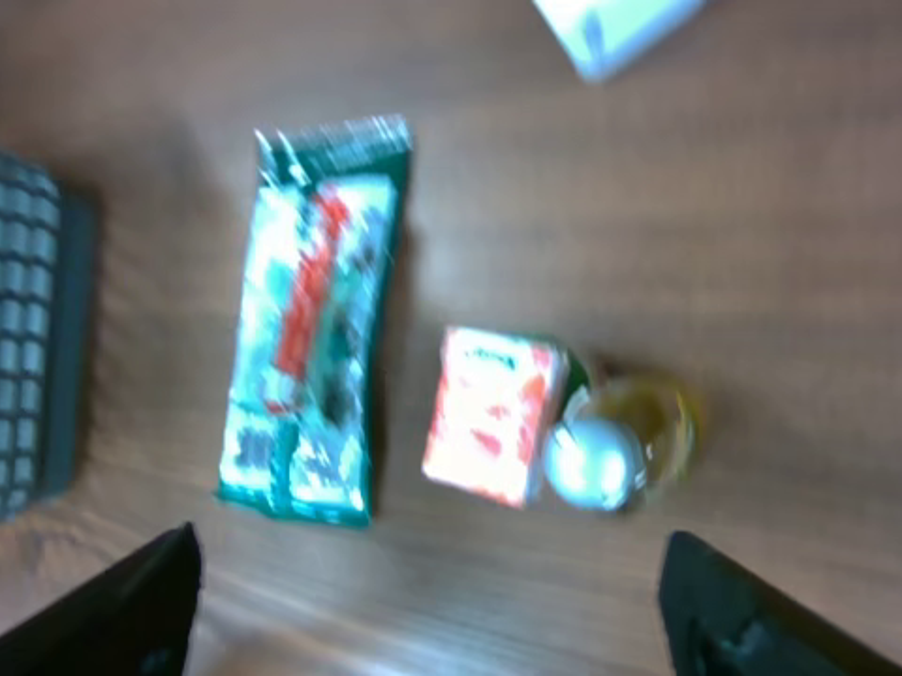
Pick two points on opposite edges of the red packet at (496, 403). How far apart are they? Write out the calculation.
Actual size ≈ 7.4 cm
Opposite edges: (481, 495), (508, 337)
Size in the image = √((508 − 481)² + (495 − 337)²) = 160 px
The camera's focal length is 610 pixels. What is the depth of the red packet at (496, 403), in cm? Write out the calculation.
Depth = focal length × actual size / size in the image = 610 × 7.4 / 160 = 28.2 cm
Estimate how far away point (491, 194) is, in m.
0.416
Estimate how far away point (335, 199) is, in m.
0.456
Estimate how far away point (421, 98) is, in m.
0.451
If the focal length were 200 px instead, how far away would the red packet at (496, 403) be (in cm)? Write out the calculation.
Depth = focal length × actual size / size in the image = 200 × 7.4 / 160 = 9.2 cm
